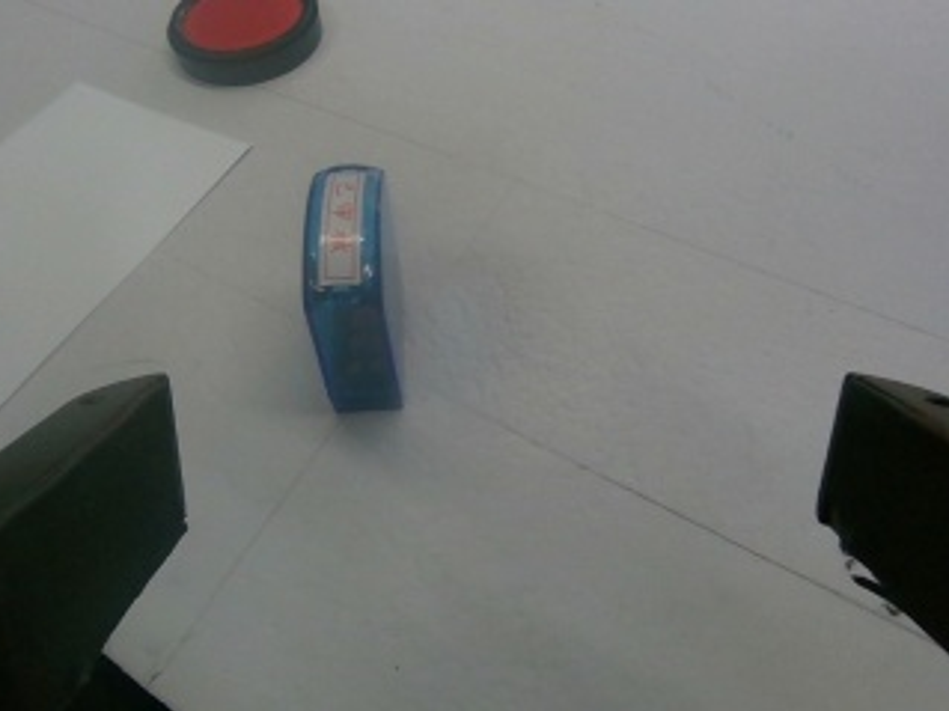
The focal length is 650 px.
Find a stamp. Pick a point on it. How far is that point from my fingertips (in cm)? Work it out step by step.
Where the fingertips would meet: at (490, 393), depth ~ 11.2 cm
Stamp: at (352, 275), depth ~ 15.3 cm
Forward = object depth - fingertip depth = 15.3 - 11.2 = 4.1 cm
Right of the fingertips ~ -2.9 cm
Down from the fingertips ~ -2.6 cm
Straight-line distance = sqrt(forward**2 + right**2 + down**2) = sqrt(4.1**2 + (-2.9)**2 + (-2.6)**2) = 5.7 cm
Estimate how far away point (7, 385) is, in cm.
21.2
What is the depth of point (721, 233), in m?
0.224
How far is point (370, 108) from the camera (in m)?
0.271
